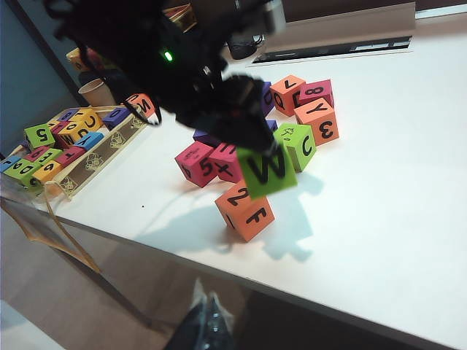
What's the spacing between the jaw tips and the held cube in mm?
248 millimetres
